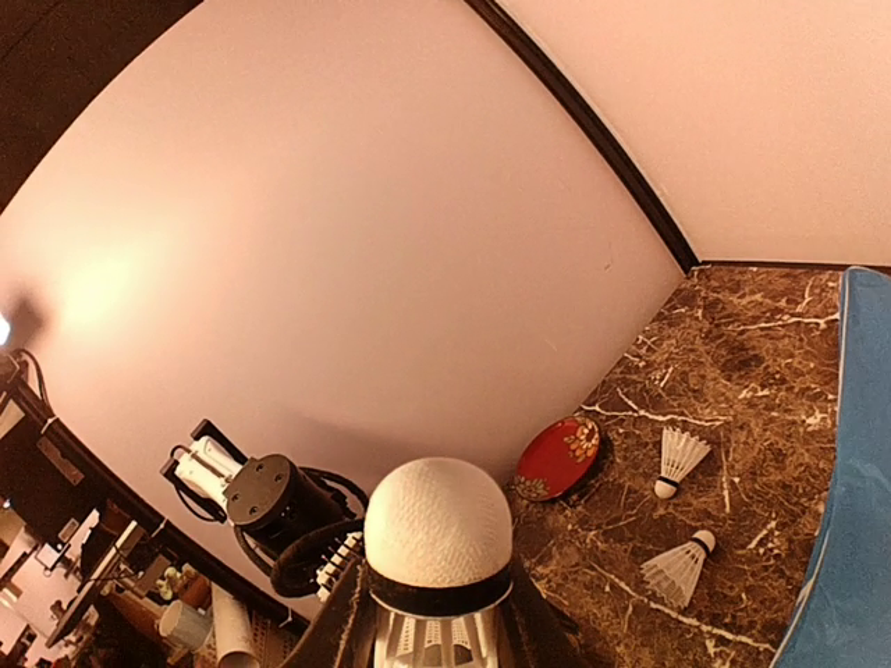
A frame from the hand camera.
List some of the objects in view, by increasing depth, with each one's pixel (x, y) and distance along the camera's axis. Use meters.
white paper roll: [233, 626], 0.629 m
white paper roll: [181, 624], 0.675 m

